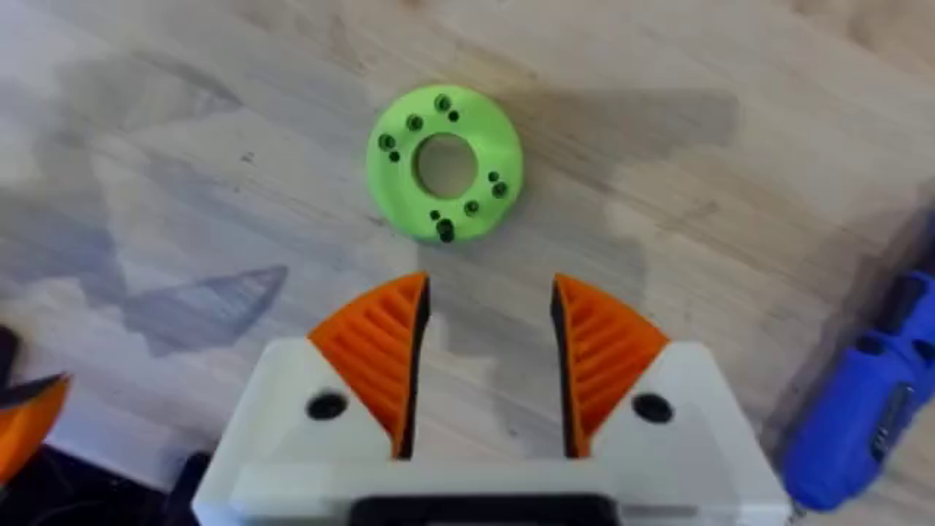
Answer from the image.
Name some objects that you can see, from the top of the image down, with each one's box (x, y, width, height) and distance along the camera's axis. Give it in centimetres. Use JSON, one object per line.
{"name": "green ring", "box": [367, 85, 156, 158], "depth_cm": 30.9}
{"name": "blue power tool", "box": [782, 253, 153, 258], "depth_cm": 31.4}

